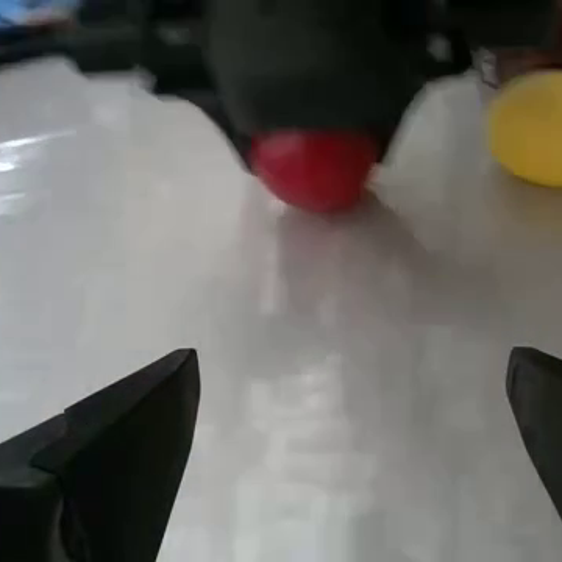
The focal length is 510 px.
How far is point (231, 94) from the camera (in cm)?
14.2
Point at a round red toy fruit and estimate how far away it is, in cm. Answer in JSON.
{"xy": [313, 164], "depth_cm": 22.8}
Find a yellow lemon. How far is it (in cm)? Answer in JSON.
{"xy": [559, 116], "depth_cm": 23.0}
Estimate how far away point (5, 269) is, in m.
0.31
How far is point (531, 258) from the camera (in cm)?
23.0
